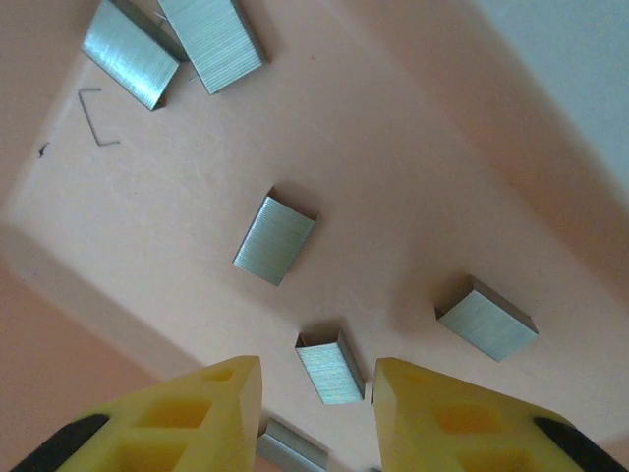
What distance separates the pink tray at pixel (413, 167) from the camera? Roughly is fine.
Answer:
3 inches
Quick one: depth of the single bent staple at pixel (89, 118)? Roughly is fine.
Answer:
3 inches
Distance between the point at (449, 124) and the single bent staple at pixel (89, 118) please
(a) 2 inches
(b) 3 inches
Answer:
b
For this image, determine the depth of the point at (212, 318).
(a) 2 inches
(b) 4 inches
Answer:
b
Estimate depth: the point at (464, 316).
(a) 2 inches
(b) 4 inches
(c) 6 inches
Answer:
b
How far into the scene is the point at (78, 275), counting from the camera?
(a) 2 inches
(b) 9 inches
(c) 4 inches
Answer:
c
